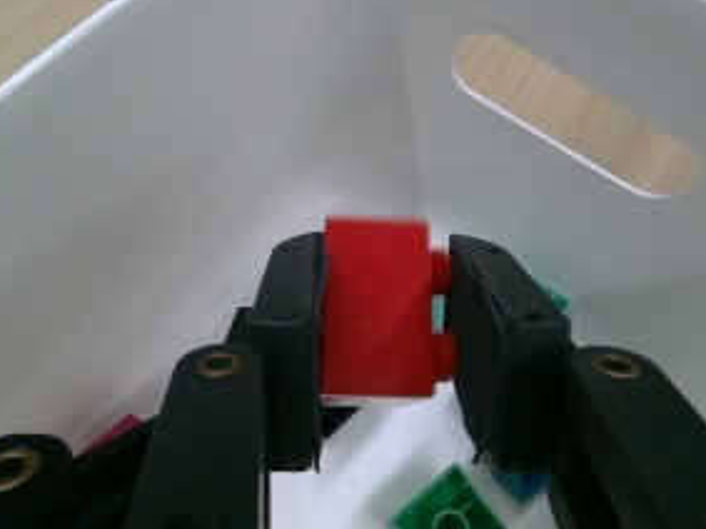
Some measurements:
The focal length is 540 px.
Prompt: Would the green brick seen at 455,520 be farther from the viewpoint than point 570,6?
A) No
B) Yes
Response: B

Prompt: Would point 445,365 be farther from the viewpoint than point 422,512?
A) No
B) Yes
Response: A

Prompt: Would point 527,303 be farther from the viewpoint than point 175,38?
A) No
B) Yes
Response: A

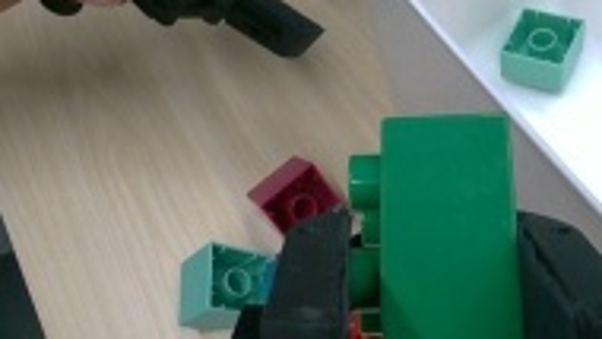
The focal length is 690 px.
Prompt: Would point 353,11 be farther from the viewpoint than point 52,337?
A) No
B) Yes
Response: B

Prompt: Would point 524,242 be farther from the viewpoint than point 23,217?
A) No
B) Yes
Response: A

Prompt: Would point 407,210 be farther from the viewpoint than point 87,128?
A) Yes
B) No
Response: B

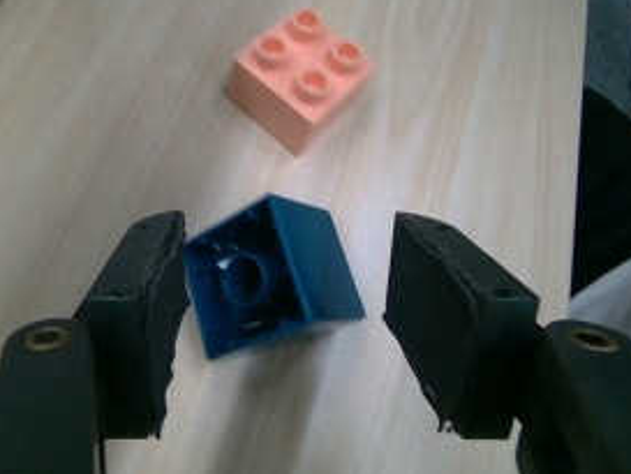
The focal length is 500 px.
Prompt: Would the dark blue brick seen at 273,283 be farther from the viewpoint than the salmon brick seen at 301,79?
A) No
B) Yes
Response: A

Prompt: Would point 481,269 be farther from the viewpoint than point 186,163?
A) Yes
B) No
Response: B

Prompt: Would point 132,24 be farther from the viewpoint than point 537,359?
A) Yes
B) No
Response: A

